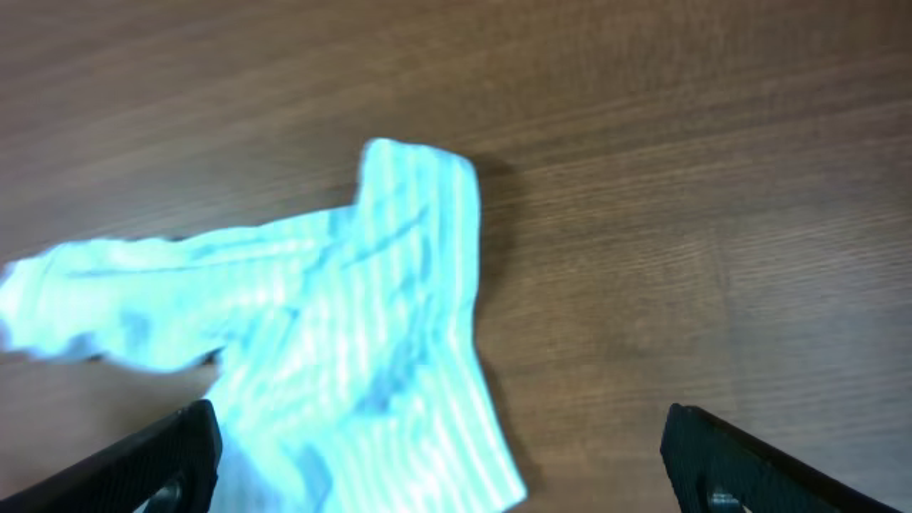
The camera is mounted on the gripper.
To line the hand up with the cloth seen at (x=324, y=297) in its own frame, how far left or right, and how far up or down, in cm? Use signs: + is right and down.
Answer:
[-6.7, 4.8]
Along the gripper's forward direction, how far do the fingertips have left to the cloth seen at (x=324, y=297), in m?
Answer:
0.136
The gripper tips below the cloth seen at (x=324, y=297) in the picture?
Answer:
yes
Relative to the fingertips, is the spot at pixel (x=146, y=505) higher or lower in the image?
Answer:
lower
